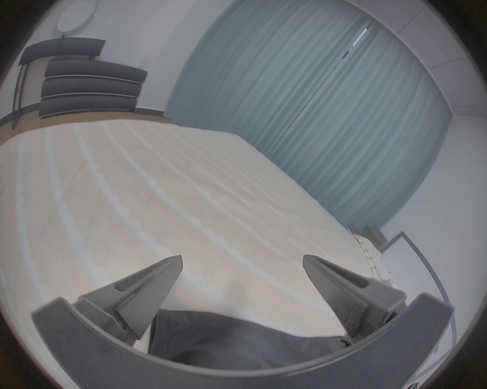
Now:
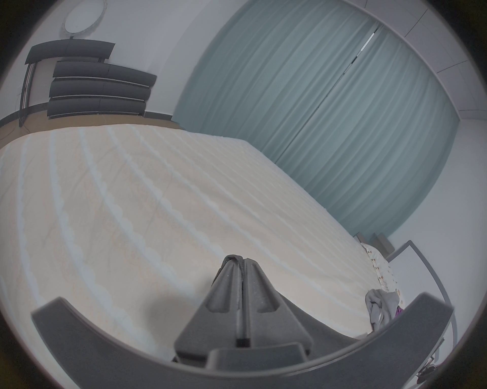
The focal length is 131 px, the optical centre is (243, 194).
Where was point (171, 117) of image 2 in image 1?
[162, 113]
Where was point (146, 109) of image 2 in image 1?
[137, 106]
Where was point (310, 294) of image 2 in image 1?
[302, 278]
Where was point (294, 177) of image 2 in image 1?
[286, 170]
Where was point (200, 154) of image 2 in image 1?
[192, 147]
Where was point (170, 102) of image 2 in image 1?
[161, 98]
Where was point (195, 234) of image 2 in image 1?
[188, 220]
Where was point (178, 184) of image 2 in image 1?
[171, 175]
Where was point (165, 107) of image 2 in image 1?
[156, 103]
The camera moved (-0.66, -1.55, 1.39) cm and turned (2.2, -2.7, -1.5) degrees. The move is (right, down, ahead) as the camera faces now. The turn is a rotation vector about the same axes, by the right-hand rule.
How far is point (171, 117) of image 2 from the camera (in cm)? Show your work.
Match in image 1: (162, 113)
Lens distortion: too large to triangulate
Depth by eye: about 166.9 cm
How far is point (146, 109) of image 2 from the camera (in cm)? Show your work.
Match in image 1: (137, 106)
Lens distortion: too large to triangulate
Depth by eye: about 128.8 cm
